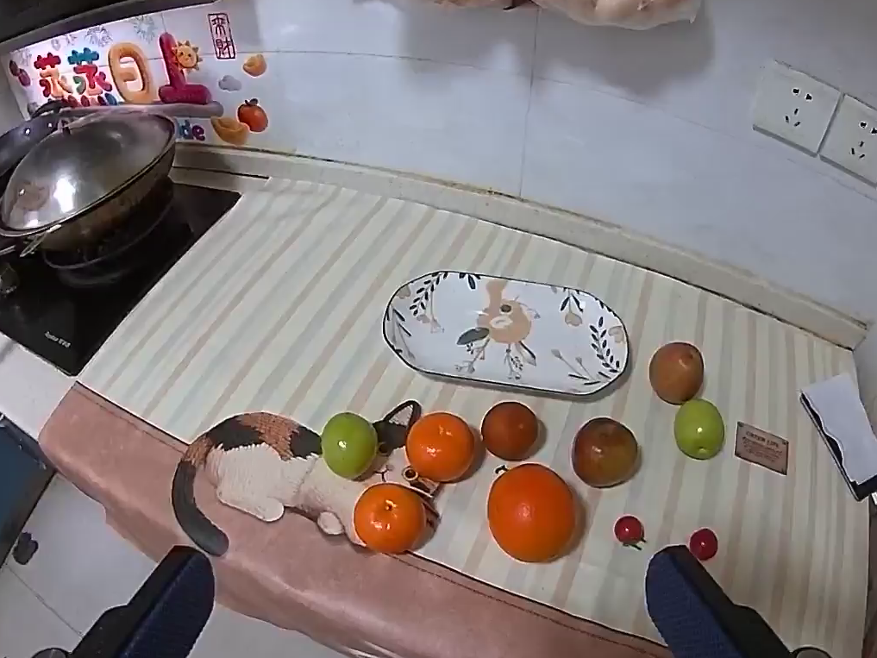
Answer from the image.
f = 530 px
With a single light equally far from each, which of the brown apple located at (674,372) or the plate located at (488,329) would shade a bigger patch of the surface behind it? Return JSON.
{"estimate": "the plate"}

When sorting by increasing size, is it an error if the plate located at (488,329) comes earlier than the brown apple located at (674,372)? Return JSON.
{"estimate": "yes"}

